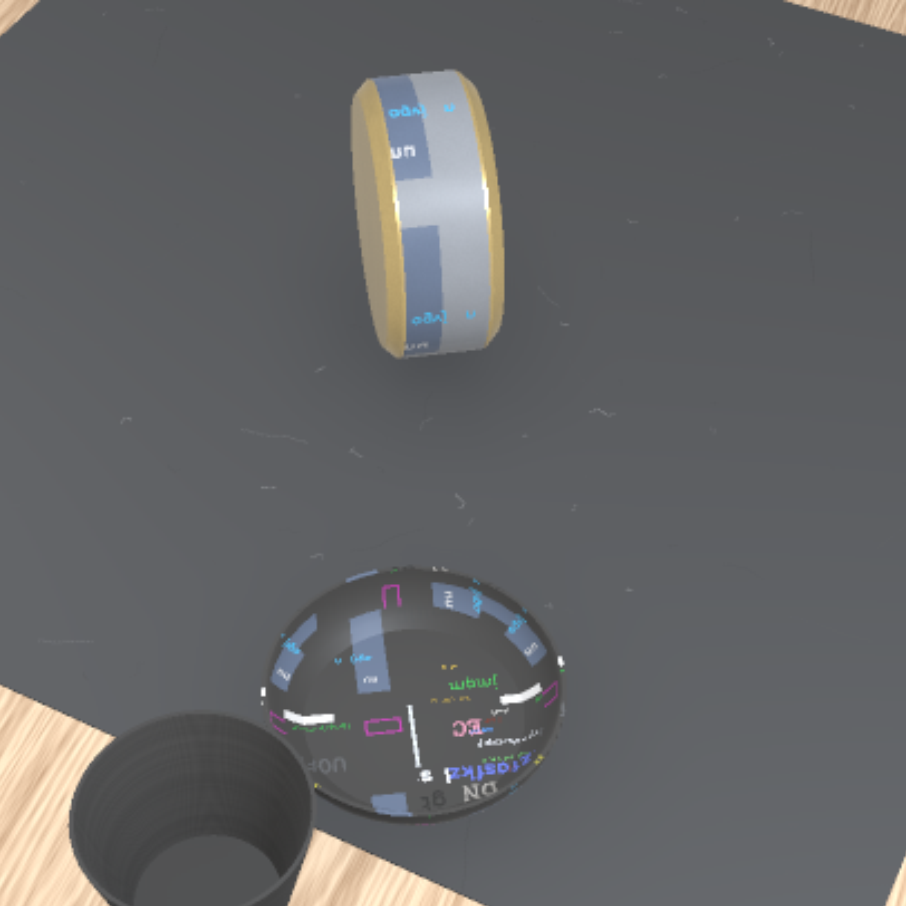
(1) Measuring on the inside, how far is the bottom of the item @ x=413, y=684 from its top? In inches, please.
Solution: 0.6 inches
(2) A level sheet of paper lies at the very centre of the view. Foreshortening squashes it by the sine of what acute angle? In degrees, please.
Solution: 47 degrees
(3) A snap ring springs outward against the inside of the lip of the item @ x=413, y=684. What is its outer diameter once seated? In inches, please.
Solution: 3.1 inches
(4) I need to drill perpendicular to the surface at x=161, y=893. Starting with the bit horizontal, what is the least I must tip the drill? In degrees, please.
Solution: 90 degrees
